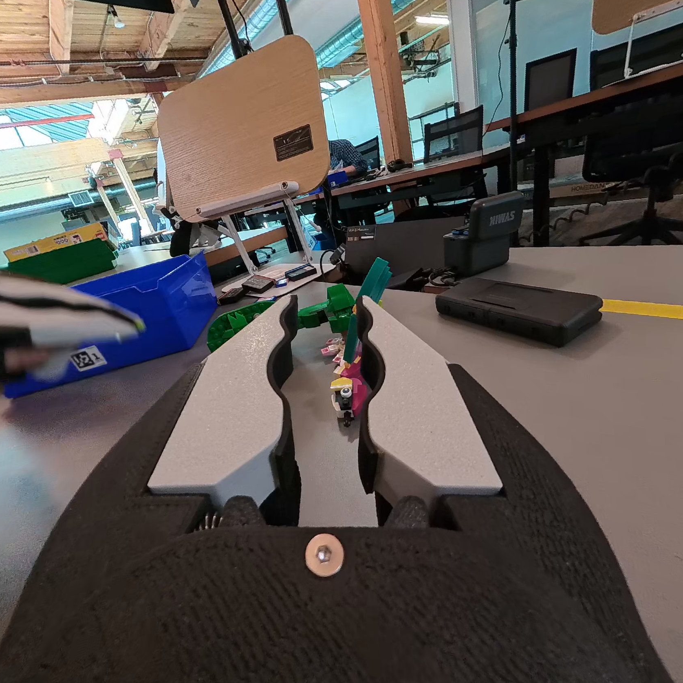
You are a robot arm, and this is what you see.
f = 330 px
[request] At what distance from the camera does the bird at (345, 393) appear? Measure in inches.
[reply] 9.3 in
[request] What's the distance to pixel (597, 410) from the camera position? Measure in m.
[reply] 0.203 m
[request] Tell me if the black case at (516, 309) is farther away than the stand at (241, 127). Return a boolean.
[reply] False
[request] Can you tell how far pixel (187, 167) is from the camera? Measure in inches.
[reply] 23.8 in
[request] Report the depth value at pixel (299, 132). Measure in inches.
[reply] 20.6 in
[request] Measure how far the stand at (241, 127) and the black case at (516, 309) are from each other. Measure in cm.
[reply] 54.7 cm
